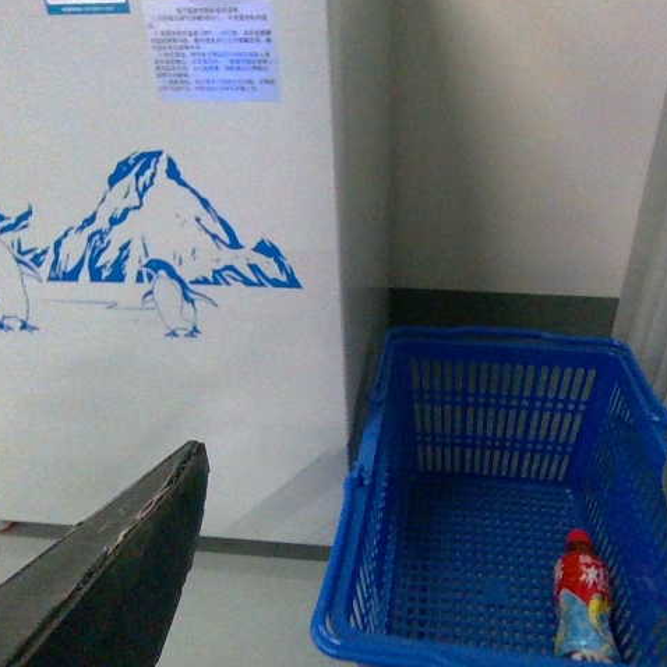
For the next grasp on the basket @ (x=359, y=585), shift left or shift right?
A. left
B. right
A
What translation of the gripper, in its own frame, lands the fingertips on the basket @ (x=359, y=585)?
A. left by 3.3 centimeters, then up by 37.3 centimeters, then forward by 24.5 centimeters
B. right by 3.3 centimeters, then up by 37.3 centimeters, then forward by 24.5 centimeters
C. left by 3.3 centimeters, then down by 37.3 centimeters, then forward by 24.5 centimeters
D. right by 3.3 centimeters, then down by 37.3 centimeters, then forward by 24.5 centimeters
C
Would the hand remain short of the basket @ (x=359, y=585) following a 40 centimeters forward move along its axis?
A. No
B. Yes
A
